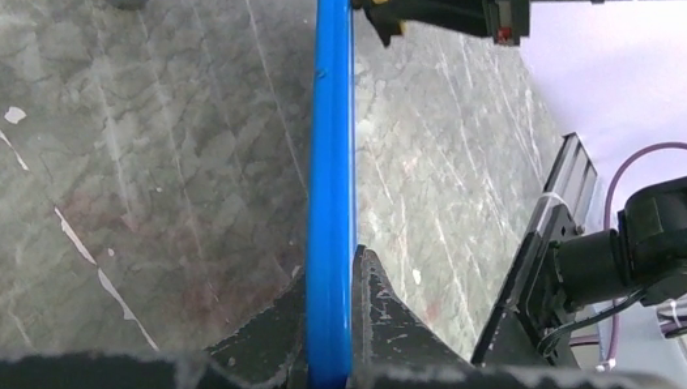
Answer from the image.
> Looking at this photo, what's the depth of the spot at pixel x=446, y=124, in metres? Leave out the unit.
0.473
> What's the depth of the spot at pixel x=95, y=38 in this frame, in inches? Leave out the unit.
9.8
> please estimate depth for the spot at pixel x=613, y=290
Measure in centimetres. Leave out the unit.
48.0
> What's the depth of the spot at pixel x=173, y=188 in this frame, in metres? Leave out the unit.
0.254
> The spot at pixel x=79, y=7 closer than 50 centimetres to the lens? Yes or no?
yes
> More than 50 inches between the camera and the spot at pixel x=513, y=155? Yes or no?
no
